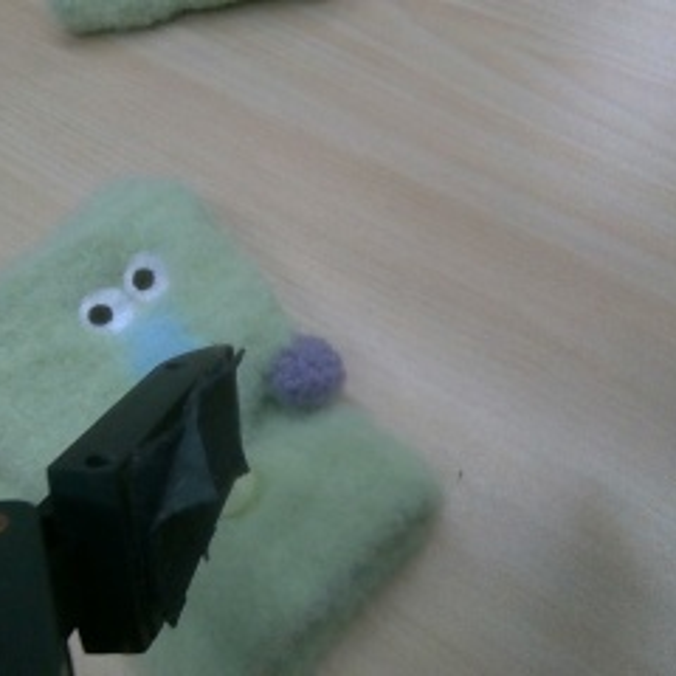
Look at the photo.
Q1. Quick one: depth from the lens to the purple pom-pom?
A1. 12.5 cm.

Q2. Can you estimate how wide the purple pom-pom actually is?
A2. 1.6 cm.

